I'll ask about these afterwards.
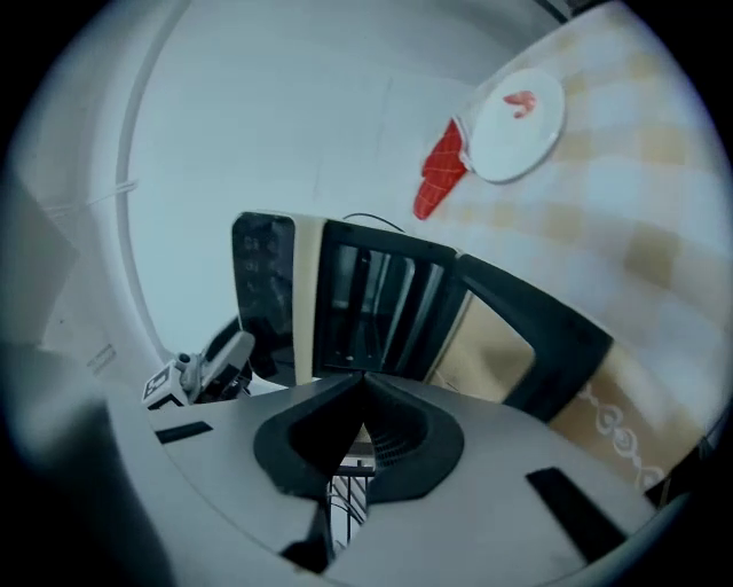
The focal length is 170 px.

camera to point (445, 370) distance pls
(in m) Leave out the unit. 0.214
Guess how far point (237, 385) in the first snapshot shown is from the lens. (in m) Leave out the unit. 0.201
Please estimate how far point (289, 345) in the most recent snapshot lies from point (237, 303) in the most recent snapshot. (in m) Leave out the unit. 0.082
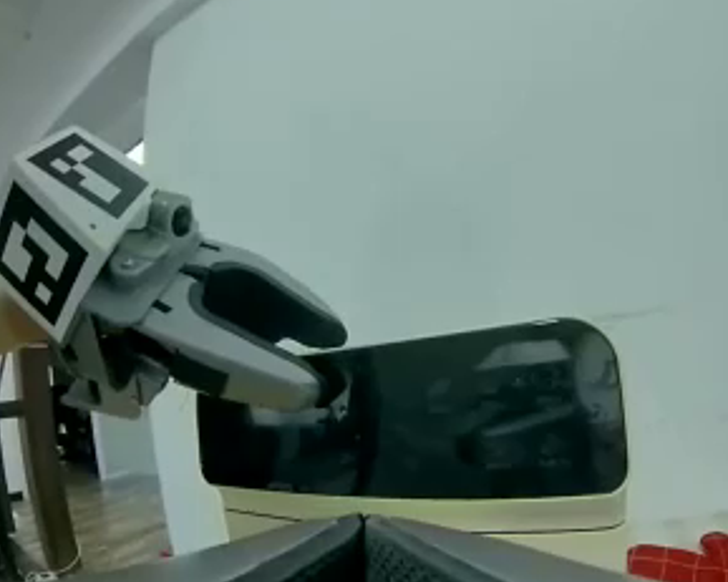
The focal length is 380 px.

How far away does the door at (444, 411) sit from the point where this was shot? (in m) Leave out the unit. 0.165
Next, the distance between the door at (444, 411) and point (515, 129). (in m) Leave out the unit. 0.505
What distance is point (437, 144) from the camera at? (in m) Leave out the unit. 0.581
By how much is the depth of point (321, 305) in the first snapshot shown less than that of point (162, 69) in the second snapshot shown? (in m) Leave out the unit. 0.793
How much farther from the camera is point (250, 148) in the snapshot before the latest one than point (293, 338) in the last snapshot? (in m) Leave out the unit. 0.123
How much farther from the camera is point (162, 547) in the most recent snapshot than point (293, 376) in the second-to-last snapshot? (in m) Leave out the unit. 1.676
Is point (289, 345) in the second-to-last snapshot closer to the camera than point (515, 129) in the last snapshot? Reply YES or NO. YES
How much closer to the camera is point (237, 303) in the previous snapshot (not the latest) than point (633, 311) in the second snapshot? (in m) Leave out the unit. 0.251
